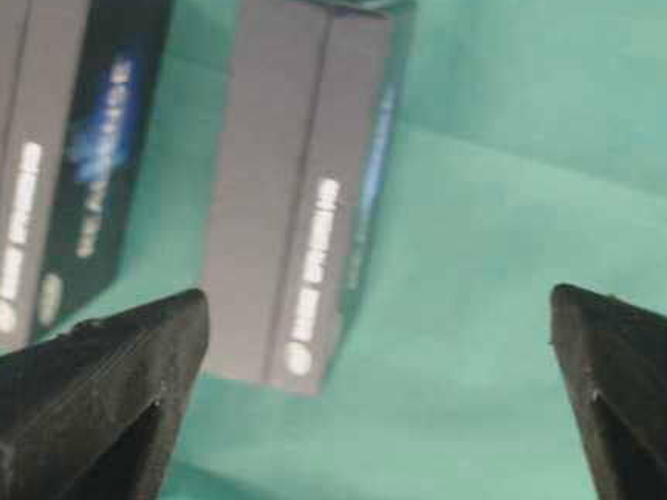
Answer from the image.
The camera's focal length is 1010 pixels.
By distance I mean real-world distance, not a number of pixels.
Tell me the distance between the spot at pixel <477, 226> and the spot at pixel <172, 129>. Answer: 5.6in
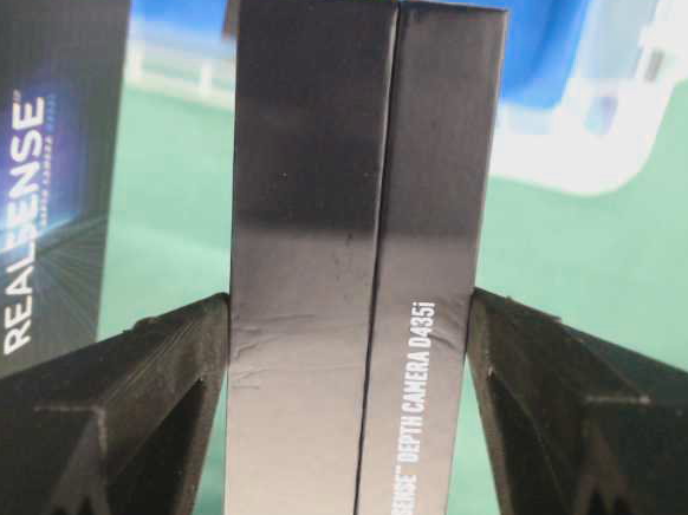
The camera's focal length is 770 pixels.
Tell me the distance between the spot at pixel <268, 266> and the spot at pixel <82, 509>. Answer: 2.8in
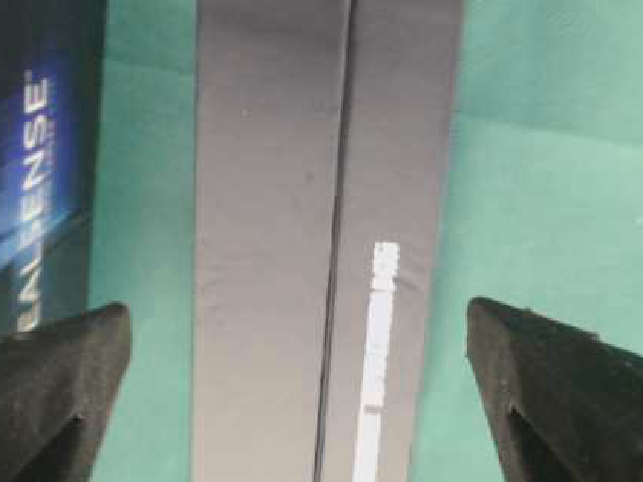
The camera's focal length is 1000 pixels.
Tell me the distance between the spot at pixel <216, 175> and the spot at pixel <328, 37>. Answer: 1.5in
